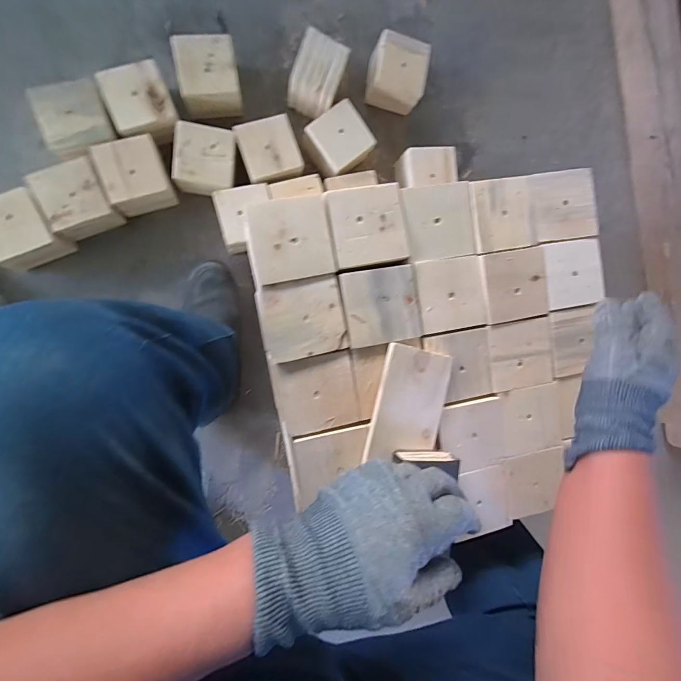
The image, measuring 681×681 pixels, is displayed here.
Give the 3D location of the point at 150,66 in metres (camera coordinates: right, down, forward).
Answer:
(-0.311, -0.451, 0.614)

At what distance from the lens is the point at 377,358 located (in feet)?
1.514

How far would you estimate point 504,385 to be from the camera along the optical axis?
0.501m

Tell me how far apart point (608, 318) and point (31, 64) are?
96.4 cm

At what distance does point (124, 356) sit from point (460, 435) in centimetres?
40.4

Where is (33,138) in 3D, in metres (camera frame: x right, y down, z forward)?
(-0.544, -0.358, 0.663)

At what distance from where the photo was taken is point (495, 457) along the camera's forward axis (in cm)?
50.7

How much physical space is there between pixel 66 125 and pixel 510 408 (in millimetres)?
797

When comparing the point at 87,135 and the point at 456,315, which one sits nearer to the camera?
the point at 456,315

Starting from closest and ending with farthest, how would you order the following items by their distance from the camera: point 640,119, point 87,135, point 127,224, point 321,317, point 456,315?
1. point 321,317
2. point 456,315
3. point 87,135
4. point 127,224
5. point 640,119

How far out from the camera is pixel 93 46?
2.169 ft

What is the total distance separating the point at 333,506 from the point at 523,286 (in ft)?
1.269

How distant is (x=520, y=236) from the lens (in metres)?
0.490

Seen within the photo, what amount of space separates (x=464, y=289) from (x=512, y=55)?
0.669 meters

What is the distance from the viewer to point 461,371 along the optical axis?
1.608ft

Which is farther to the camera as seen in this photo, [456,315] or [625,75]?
[625,75]

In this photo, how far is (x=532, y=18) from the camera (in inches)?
31.76

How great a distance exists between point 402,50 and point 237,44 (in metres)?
0.309

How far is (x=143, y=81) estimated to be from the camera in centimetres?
60.6

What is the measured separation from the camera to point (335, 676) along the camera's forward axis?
0.323 m

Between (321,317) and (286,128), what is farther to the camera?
(286,128)

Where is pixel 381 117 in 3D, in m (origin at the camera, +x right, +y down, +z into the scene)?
(0.083, -0.449, 0.751)

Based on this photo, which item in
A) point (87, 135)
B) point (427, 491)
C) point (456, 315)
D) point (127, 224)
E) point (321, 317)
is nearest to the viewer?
point (427, 491)
